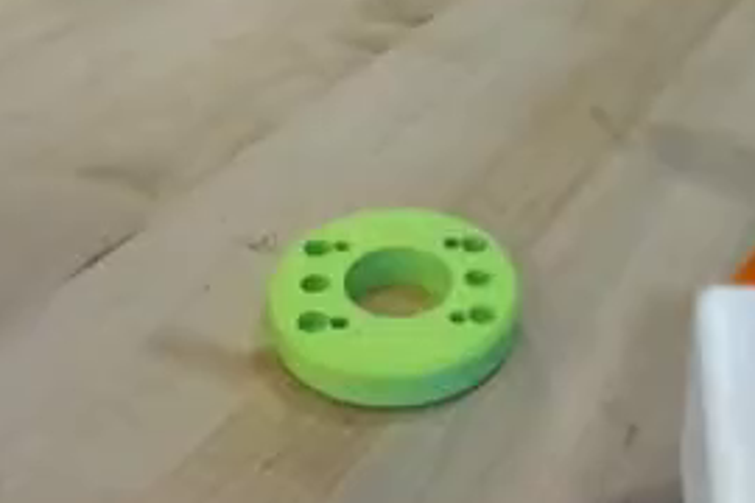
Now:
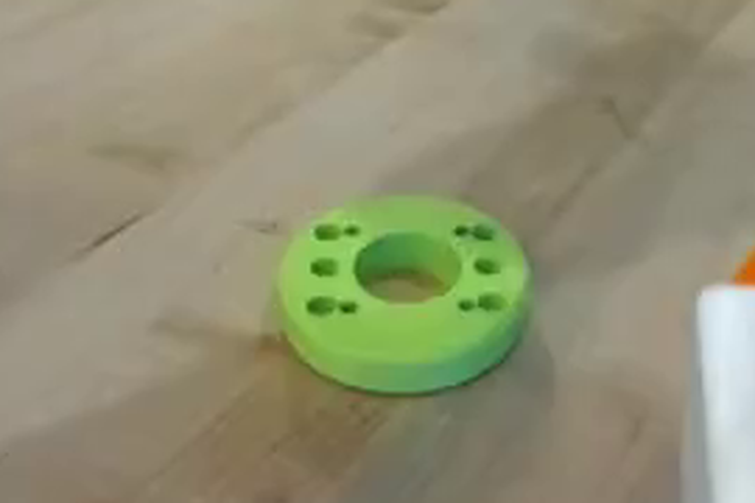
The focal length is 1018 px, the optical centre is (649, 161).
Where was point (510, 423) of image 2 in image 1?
[503, 433]
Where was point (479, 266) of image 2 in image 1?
[470, 278]
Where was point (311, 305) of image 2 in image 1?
[302, 322]
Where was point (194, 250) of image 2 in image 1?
[185, 268]
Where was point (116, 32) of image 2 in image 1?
[103, 52]
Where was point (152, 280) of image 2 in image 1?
[143, 300]
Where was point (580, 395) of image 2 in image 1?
[573, 403]
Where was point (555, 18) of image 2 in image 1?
[542, 27]
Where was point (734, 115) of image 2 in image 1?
[722, 120]
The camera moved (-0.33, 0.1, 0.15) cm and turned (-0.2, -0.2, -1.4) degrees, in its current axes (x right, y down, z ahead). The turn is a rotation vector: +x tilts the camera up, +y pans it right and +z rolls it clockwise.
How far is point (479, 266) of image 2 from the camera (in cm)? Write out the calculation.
In image 1: (470, 278)
Lens distortion: small
Without the rotation = (470, 278) rotated by (0.2, 0.2, 1.4) degrees = (471, 270)
Parallax in x = 471 - 479 = -8 px, too small to triangulate
Depth by eye ~ 38.2 cm
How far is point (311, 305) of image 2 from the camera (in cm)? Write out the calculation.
In image 1: (302, 322)
Lens distortion: small
Without the rotation = (302, 322) rotated by (0.2, 0.2, 1.4) degrees = (302, 310)
Parallax in x = 302 - 311 = -9 px, too small to triangulate
Depth by eye ~ 35.3 cm
